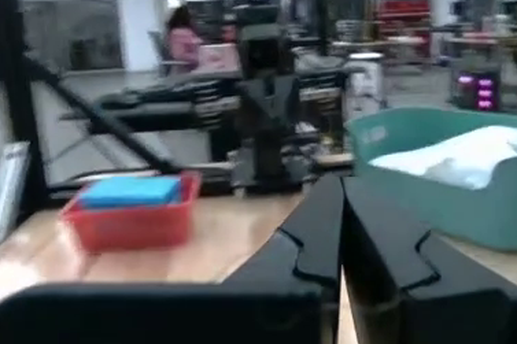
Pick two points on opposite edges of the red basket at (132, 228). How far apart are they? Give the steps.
Actual span ~ 13.9 cm
Edges: (73, 226), (192, 206)
Span in the image = sqrt((192 - 73)**2 + (226 - 206)**2) = 121 px
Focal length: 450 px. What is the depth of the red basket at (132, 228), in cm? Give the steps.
Distance from the camera = focal length * actual span / span in the image = 450 * 13.9 / 121 = 51.7 cm
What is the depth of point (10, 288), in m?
0.469
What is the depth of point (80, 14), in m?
4.759
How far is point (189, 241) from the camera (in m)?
0.558
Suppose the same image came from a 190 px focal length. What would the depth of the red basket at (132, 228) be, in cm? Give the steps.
Distance from the camera = focal length * actual span / span in the image = 190 * 13.9 / 121 = 21.8 cm
